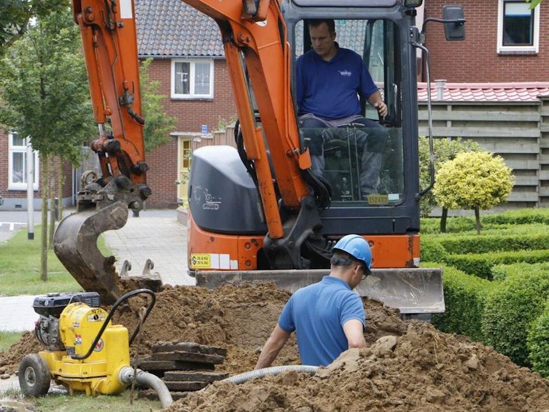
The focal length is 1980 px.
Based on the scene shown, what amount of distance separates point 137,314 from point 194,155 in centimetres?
310

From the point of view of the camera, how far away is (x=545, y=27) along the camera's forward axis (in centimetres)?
4768

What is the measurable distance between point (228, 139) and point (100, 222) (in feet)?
80.9

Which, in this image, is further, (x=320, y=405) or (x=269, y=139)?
(x=269, y=139)

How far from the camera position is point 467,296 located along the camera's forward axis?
1798 centimetres

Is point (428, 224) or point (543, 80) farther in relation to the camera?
point (543, 80)

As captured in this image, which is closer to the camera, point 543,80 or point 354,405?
point 354,405

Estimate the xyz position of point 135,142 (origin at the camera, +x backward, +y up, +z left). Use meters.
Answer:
(-16.74, 0.54, 1.18)

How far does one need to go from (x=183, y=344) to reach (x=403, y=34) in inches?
171

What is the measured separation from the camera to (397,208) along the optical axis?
57.1ft

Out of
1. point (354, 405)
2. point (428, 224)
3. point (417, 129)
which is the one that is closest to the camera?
point (354, 405)

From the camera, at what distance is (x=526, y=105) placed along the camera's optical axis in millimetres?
37072

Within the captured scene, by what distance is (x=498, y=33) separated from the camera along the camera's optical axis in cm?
4786

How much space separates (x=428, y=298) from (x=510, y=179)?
50.6 ft

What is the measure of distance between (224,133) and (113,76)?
85.7 ft

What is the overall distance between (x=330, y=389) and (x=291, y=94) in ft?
24.9

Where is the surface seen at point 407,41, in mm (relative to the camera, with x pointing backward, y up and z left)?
(-17303, 1440, -1164)

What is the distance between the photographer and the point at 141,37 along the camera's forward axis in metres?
74.9

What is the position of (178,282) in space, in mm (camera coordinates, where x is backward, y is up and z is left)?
(-29407, -1131, 1423)

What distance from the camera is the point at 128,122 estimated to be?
16.7 metres

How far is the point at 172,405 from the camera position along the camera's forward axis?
10079mm

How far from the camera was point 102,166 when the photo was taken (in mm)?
16699

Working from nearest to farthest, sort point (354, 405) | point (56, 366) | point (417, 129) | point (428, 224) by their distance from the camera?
1. point (354, 405)
2. point (56, 366)
3. point (417, 129)
4. point (428, 224)
